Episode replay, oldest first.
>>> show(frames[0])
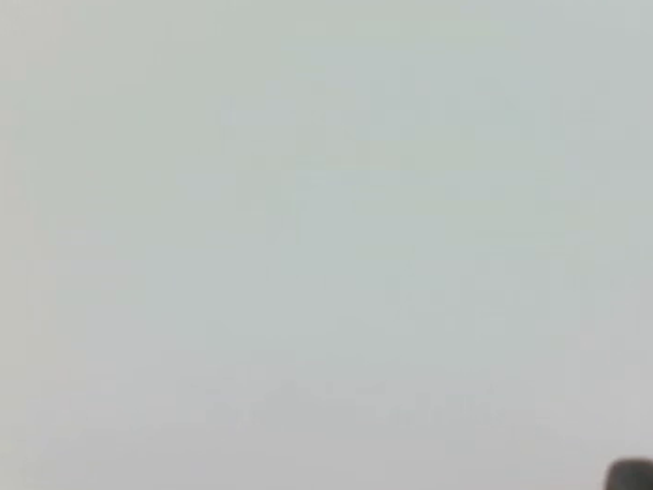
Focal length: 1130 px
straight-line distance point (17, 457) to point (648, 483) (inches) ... 14
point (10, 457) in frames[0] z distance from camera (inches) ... 17
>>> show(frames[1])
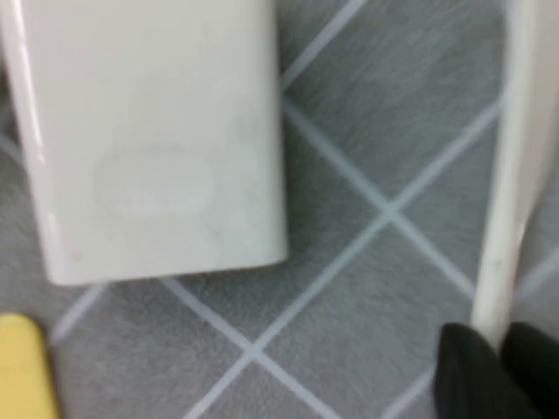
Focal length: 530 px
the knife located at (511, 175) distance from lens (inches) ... 5
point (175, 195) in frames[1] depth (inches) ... 4
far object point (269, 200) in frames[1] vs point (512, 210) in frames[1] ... point (512, 210) in frames[1]
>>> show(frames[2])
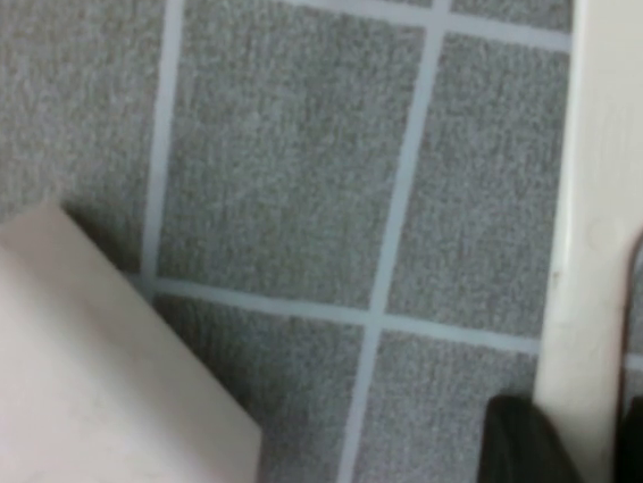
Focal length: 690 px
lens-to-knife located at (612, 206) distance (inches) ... 4
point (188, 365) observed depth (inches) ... 4
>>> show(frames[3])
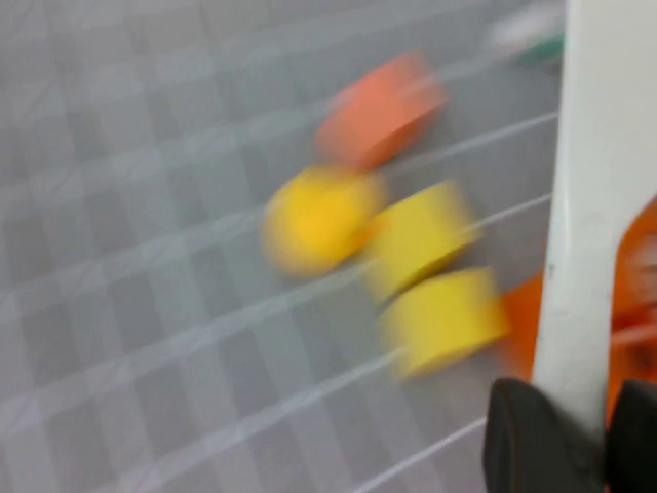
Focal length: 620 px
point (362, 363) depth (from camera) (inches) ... 12
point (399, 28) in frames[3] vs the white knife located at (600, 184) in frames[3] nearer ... white knife located at (600, 184) in frames[3]
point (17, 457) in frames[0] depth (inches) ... 17
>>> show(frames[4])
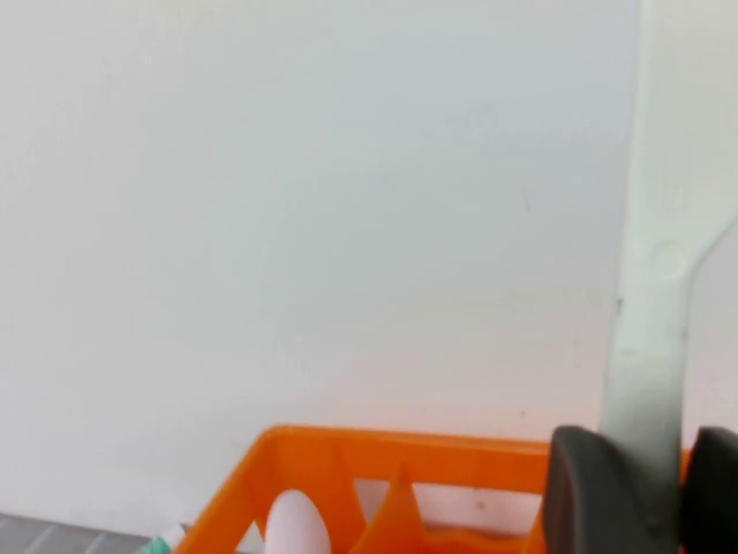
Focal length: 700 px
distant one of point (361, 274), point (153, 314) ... point (153, 314)
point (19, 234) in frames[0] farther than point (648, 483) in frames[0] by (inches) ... 11
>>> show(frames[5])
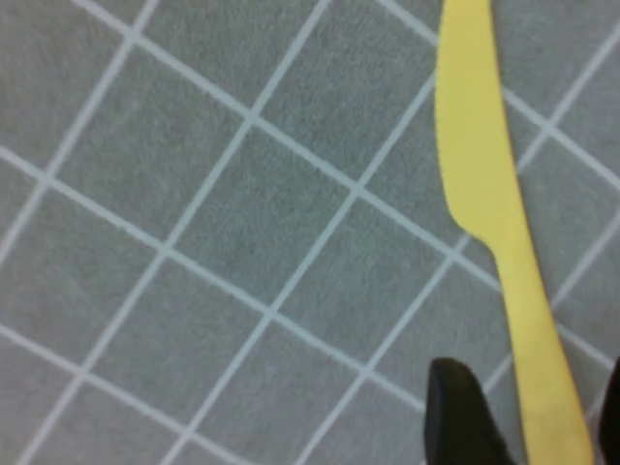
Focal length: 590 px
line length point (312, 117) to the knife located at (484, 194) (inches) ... 2
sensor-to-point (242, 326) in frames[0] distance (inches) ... 14
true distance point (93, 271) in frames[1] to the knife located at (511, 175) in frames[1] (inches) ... 4
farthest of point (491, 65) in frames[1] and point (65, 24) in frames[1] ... point (491, 65) in frames[1]
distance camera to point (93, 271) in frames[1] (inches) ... 4
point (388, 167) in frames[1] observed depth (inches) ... 5
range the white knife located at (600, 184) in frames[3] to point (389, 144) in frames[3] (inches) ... 10
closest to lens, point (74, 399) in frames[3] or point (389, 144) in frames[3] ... point (74, 399) in frames[3]
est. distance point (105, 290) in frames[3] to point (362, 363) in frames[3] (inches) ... 5
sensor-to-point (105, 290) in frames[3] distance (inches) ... 12
